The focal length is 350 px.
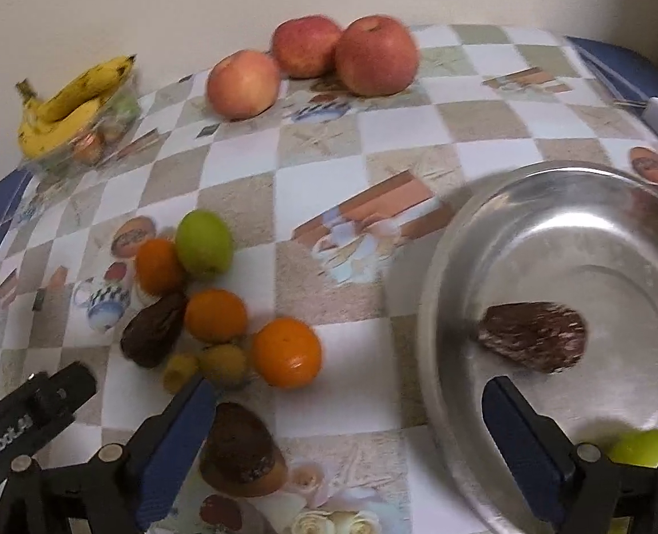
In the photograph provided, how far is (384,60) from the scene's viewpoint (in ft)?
0.83

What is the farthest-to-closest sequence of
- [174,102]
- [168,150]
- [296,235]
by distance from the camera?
[174,102], [168,150], [296,235]

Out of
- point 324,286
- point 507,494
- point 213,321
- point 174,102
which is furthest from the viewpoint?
point 174,102

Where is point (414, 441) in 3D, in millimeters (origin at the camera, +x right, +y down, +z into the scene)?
(42, 86, 155)

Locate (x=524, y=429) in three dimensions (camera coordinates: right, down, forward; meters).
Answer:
(0.051, 0.042, 0.074)

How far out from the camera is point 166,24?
339 mm

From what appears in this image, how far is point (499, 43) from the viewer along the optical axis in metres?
0.31

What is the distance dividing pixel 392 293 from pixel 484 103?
0.20m

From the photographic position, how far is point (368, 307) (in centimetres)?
19.6

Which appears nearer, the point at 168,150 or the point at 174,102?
the point at 168,150

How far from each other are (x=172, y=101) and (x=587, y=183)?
451mm

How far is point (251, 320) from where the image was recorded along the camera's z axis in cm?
20.7

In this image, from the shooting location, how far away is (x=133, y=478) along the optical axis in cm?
6.1

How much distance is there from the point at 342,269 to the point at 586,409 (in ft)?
0.54

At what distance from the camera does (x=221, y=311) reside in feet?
0.60

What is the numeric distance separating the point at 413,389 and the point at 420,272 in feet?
0.22

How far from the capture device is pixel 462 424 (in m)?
0.14

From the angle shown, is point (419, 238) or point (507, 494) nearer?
point (507, 494)

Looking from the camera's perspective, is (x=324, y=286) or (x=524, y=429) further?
(x=324, y=286)

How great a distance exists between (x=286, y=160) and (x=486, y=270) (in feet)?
0.54

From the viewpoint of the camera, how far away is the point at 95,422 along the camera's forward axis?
7.47 inches

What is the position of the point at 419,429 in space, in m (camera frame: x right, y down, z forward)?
(0.044, 0.080, 0.157)

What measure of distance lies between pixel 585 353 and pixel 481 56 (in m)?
0.32
